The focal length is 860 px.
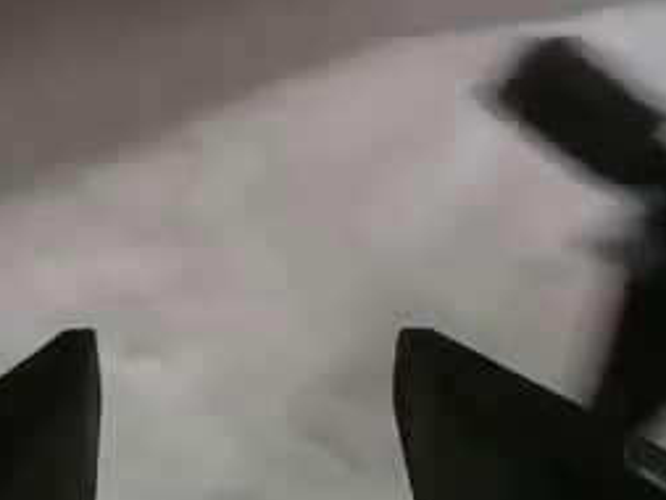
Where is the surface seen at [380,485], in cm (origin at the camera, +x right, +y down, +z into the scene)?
(1.2, 6.7, 25.0)

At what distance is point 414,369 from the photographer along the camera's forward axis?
0.10 m

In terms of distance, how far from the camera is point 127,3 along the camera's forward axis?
1.149 ft

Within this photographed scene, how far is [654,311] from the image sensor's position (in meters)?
0.22

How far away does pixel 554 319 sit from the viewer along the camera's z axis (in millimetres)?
338

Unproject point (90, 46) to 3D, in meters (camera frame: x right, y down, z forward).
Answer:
(-0.096, -0.081, 0.325)

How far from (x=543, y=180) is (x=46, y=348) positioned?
0.33 meters

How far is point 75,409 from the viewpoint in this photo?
8.4 centimetres

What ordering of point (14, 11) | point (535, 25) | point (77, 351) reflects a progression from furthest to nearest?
point (535, 25)
point (14, 11)
point (77, 351)

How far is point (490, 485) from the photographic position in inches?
3.37

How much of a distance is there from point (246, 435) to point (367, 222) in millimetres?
111

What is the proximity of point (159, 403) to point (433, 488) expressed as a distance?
0.14 meters

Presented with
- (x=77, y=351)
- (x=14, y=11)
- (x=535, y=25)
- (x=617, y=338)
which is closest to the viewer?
(x=77, y=351)

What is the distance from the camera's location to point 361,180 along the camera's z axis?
1.111 feet

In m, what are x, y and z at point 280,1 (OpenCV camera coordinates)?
(-0.026, -0.117, 0.402)

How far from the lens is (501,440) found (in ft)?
0.27

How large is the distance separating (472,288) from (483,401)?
0.783 ft

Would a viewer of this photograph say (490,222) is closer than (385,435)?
No

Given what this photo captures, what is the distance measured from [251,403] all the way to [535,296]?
14.0cm

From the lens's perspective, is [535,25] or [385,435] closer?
[385,435]

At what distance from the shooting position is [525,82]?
0.20 metres

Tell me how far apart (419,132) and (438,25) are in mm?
96
